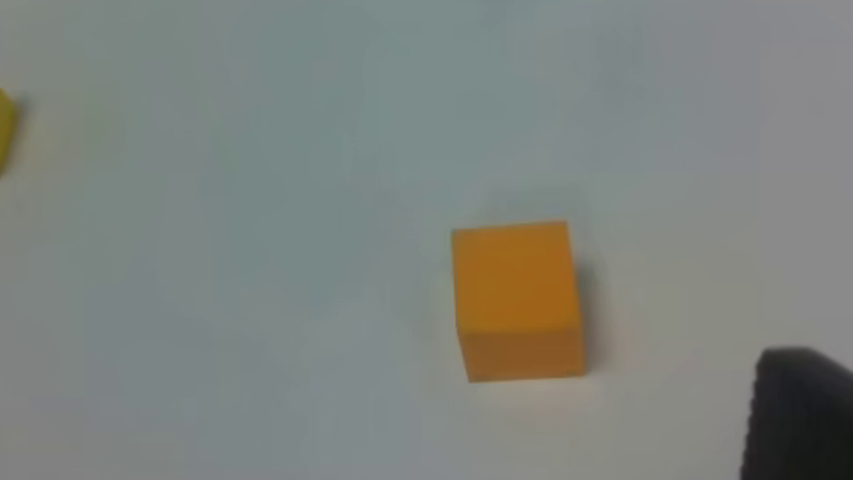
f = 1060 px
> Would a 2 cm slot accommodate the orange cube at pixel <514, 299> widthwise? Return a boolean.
false
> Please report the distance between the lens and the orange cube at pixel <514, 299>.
13.9 in
